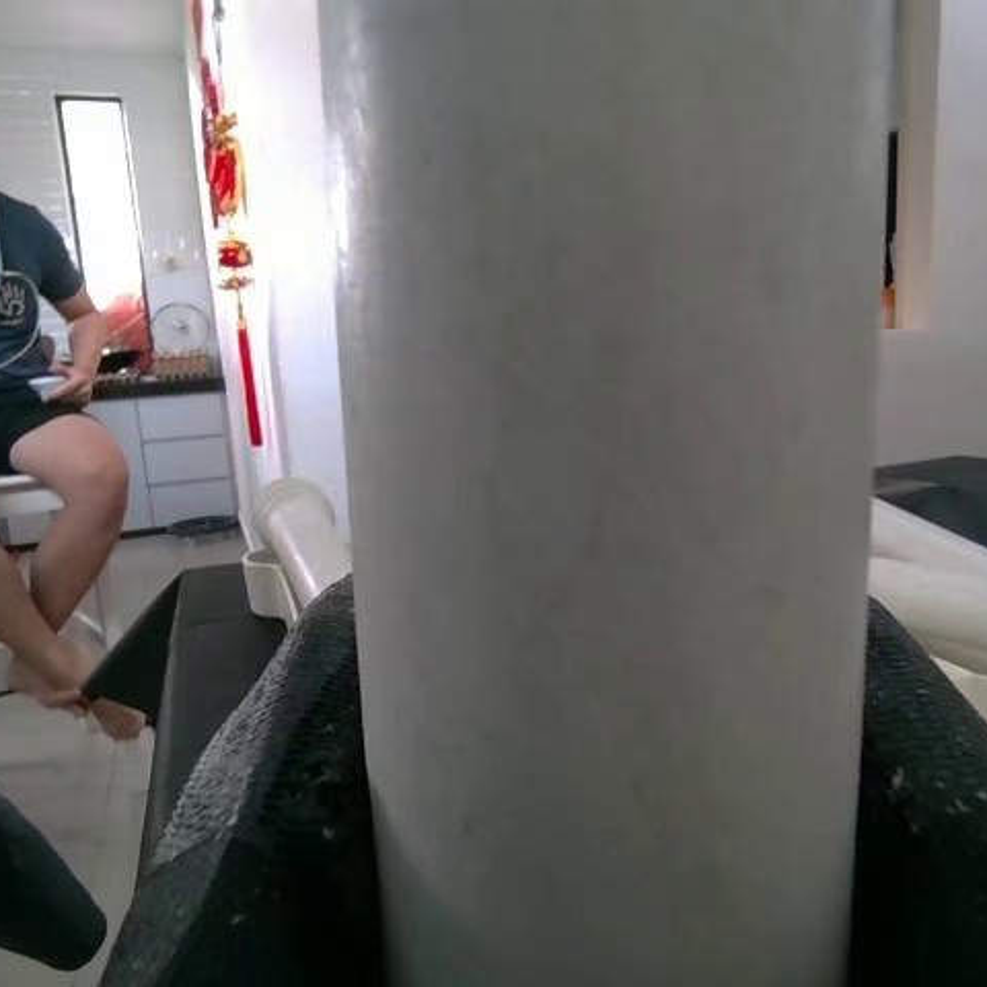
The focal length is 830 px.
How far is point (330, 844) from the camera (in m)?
0.058
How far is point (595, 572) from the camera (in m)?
0.053
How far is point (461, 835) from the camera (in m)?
0.055
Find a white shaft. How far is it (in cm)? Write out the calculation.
Position in the image: (659, 759)
Opposite edges: (354, 493), (866, 493)
Span in pixels = 866 - 354 = 512 px
Real span ≈ 3.6 cm
Distance = focal length × real span / span in pixels = 830 × 3.6 / 512 = 5.8 cm
